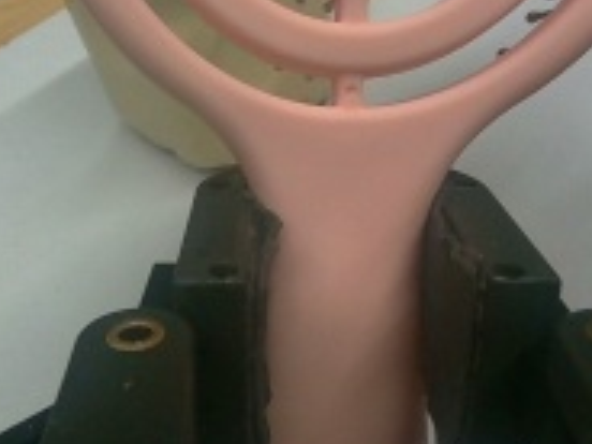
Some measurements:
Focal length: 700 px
Along the camera's viewing axis, the surface at (333, 313) is 0.079 meters out.
Along the camera's viewing axis, the surface at (574, 88) is 0.286 meters out.
Along the camera's viewing axis, the surface at (368, 127) is 0.076 meters out.
Along the camera's viewing axis, the surface at (320, 316) is 0.079 meters out.
